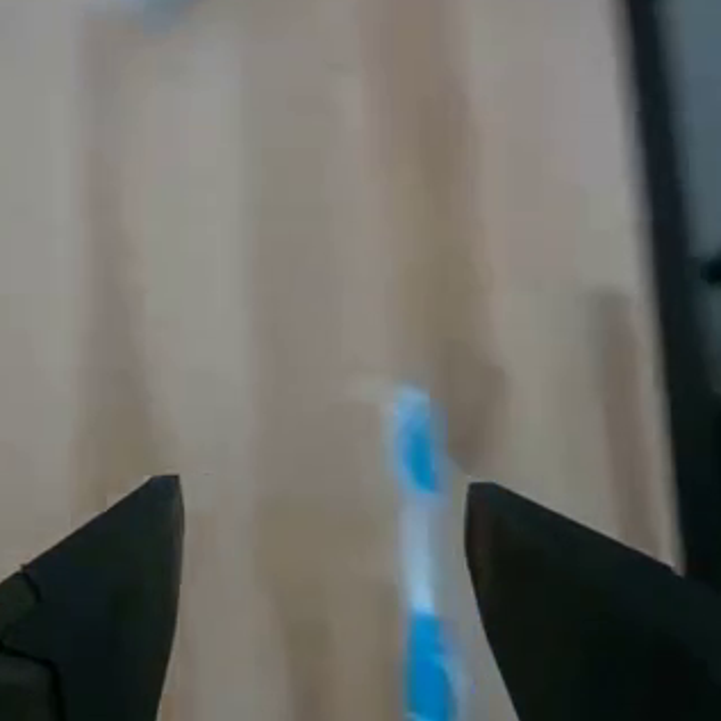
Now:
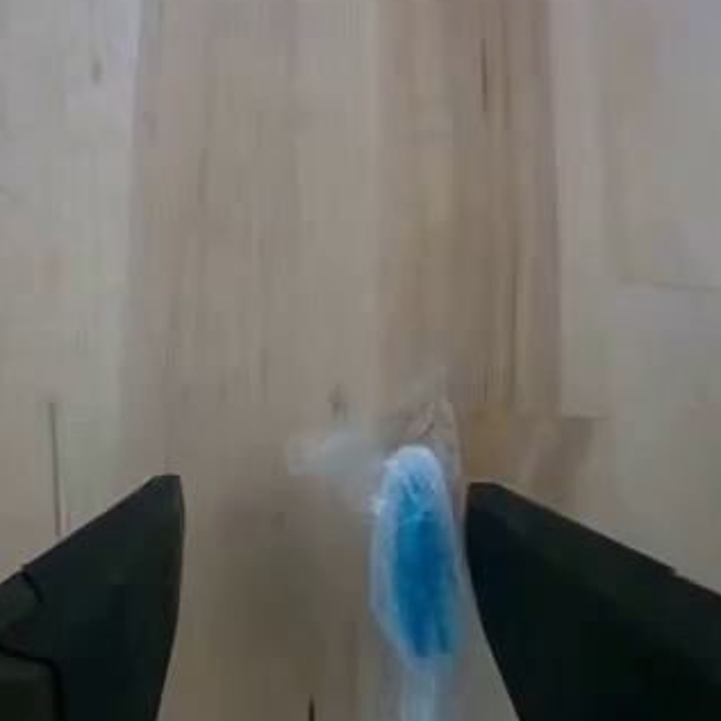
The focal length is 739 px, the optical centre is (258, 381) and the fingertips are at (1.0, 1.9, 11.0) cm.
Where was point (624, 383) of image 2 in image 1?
[524, 349]
